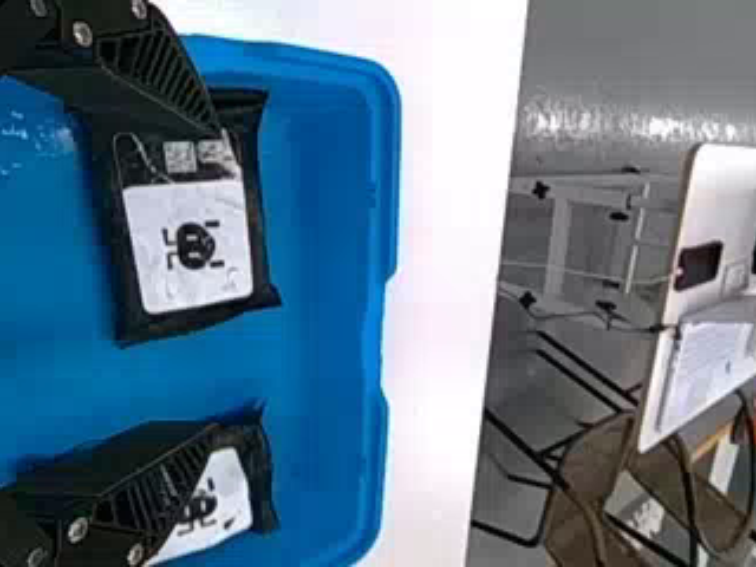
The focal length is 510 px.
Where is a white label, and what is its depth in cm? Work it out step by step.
Location: (190, 237)
Opposite edges: (182, 182), (196, 306)
Span in the image = √((196 − 182)² + (306 − 182)²) = 125 px
Actual span ≈ 6.6 cm
Distance from the camera = focal length × actual span ÷ span in the image = 510 × 6.6 ÷ 125 = 26.9 cm
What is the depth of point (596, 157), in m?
1.948
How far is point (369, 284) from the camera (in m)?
0.304
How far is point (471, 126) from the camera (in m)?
0.419
